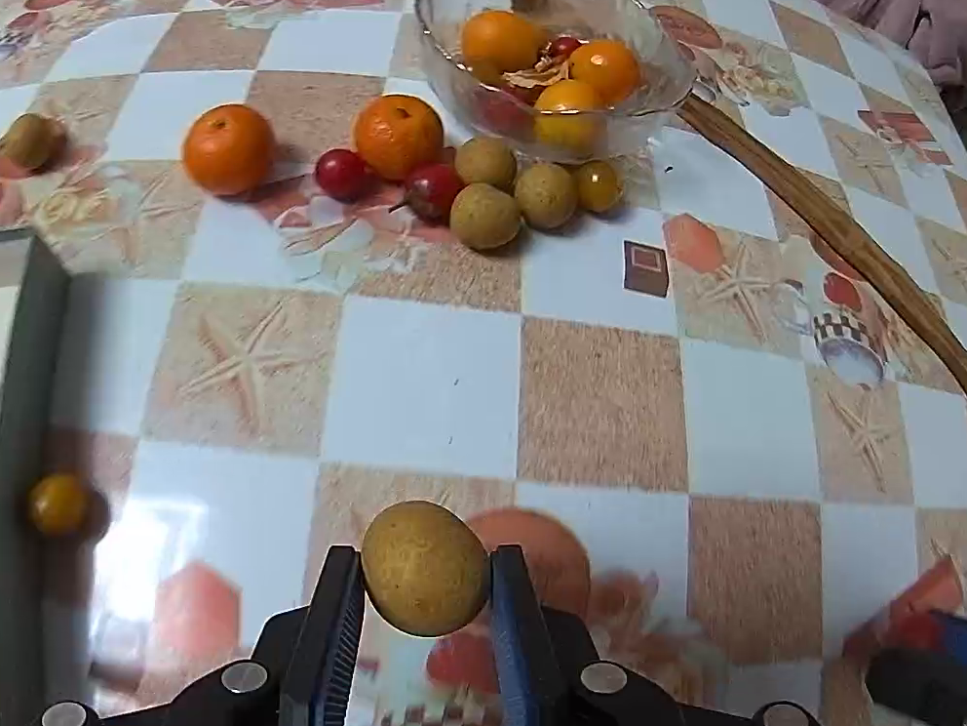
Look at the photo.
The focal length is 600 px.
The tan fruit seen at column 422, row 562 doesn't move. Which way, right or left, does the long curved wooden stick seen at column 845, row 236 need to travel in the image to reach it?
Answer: left
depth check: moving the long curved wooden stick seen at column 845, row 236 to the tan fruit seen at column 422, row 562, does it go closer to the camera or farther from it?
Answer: closer
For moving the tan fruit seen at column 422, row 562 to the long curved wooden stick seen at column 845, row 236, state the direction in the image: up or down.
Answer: up
